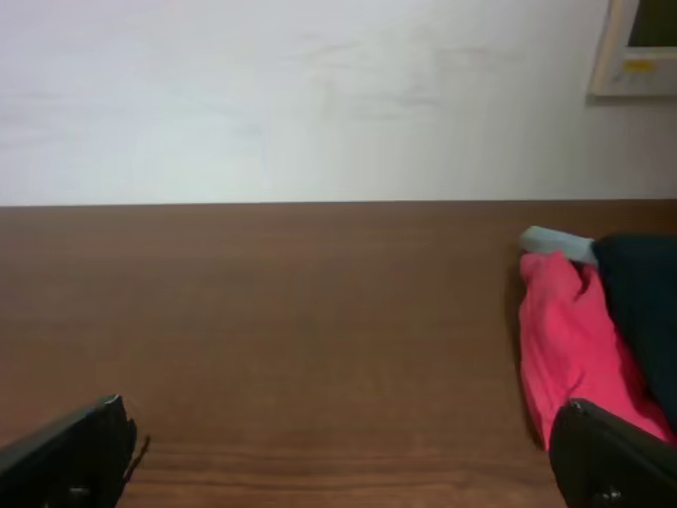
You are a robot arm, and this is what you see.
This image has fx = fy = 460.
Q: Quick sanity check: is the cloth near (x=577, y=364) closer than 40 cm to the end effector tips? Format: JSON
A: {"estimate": true}
